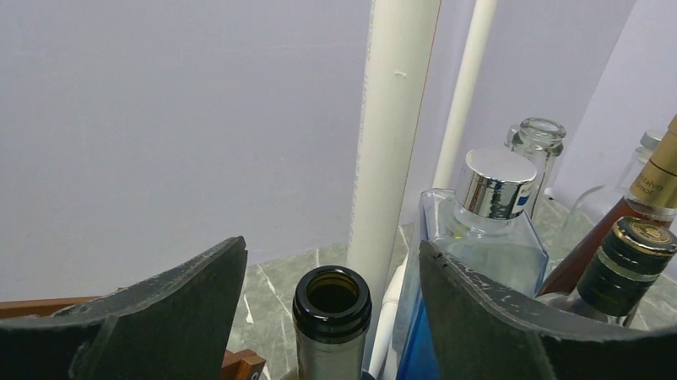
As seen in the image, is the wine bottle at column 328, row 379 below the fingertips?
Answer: yes
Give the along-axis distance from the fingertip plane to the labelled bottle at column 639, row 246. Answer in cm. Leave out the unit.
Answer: 1.8
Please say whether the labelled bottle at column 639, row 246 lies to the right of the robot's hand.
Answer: yes
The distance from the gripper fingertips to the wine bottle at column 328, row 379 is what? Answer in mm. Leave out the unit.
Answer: 51
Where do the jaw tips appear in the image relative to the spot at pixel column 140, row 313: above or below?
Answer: above
